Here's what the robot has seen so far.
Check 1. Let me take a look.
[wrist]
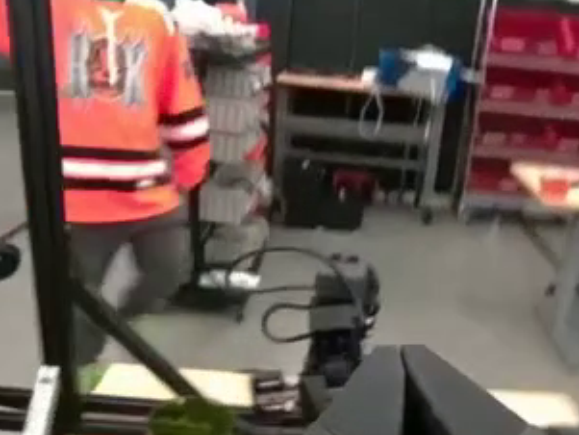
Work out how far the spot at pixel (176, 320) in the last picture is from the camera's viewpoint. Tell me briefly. Roughly 2.77 m.
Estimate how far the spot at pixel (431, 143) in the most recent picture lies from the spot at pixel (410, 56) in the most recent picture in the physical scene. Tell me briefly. Somewhere around 0.54 m.
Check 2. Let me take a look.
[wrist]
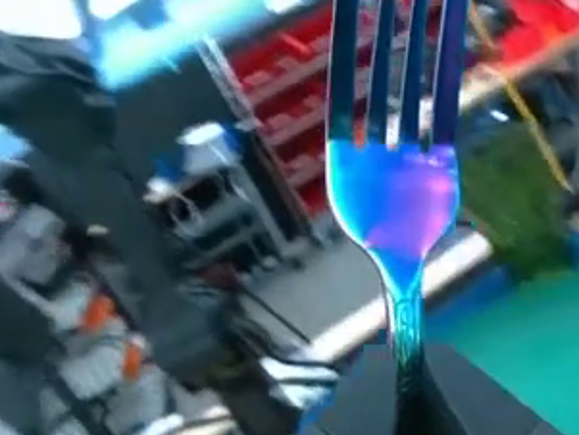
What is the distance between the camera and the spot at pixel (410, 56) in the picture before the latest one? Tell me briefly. Estimated at 3.72 m.
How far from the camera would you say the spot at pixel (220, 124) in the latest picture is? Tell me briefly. Somewhere near 3.83 m.
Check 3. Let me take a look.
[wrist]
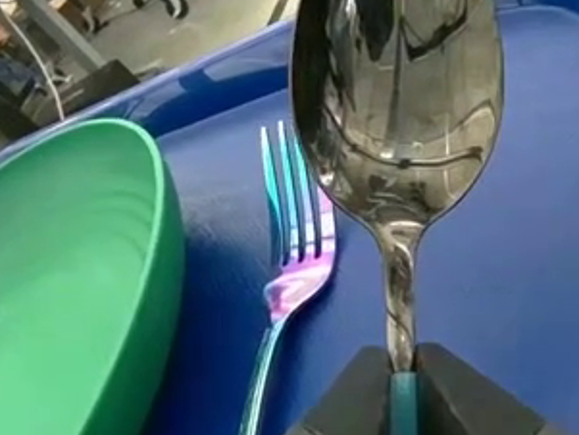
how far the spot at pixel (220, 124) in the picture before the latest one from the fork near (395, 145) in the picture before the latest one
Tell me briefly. Around 3.79 m, point to point.
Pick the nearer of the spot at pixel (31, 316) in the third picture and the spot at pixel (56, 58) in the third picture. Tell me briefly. It's the spot at pixel (31, 316) in the third picture.
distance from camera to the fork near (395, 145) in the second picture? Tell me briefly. Close to 0.11 m.
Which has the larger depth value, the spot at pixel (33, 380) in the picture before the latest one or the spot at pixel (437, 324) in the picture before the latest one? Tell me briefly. The spot at pixel (437, 324) in the picture before the latest one, I'd say.
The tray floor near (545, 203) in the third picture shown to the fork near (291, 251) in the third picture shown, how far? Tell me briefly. roughly 0.08 m
